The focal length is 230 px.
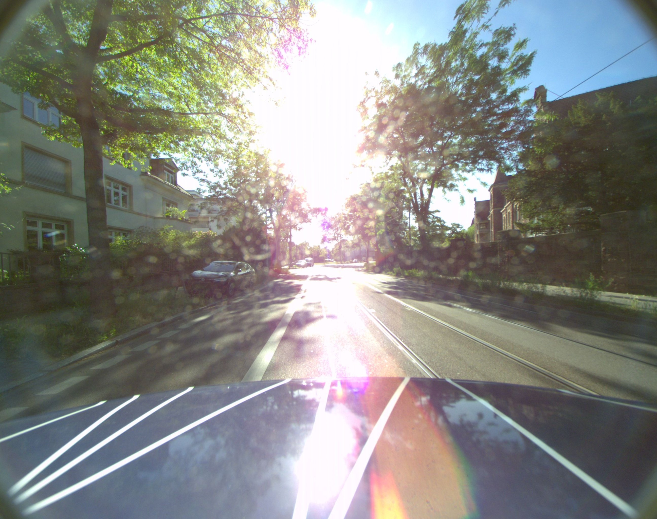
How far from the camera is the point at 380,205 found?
2473cm

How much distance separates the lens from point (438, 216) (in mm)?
42828

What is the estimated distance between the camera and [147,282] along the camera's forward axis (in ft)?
36.2

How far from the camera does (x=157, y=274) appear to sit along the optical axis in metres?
11.8

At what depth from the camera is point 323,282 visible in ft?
52.7

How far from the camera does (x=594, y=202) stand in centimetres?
1313

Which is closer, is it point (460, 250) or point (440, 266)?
point (460, 250)

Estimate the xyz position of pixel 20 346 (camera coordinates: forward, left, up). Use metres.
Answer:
(3.94, 5.29, -1.44)

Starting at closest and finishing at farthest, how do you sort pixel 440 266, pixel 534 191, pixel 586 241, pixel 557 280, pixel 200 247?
1. pixel 586 241
2. pixel 557 280
3. pixel 534 191
4. pixel 440 266
5. pixel 200 247

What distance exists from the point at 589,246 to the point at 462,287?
464 cm

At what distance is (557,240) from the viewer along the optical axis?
32.9ft

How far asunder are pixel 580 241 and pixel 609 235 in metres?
1.04

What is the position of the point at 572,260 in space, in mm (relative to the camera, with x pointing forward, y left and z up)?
(9443, -9957, 52)

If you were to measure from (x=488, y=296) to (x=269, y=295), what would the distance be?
378 inches

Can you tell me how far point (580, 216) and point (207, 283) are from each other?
72.4ft

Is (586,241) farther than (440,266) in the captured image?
No

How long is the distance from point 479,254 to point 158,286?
61.7 ft

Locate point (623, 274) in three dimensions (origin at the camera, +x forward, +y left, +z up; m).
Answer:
(7.82, -9.97, -0.43)

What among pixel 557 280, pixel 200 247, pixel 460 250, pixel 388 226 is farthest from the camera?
pixel 388 226

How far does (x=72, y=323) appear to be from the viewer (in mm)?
6163

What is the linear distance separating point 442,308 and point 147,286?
13.0m

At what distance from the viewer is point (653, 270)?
282 inches

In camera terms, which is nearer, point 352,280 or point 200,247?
point 352,280
